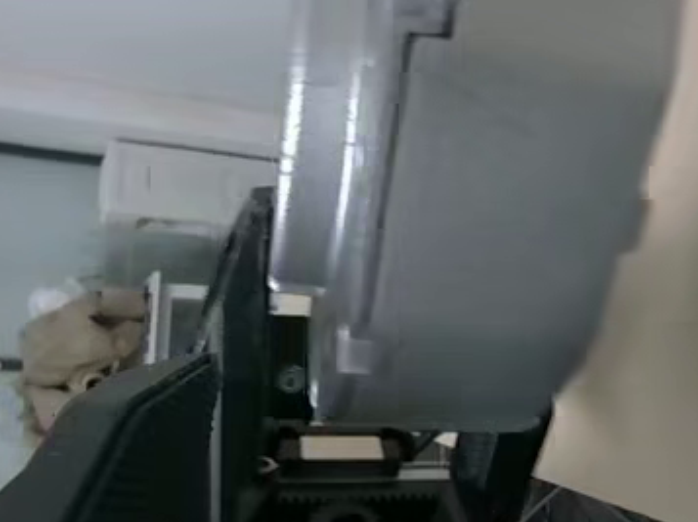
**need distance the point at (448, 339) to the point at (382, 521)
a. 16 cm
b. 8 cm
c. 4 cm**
b.

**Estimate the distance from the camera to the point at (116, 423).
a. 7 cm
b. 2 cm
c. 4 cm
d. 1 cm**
a.

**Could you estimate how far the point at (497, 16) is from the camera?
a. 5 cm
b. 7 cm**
b.

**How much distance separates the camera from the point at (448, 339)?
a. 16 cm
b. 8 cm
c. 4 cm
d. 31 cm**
b.

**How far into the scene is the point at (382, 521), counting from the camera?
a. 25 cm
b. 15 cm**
b.

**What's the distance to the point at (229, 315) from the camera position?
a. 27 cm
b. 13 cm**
b.

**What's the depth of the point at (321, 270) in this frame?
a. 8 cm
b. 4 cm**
a.

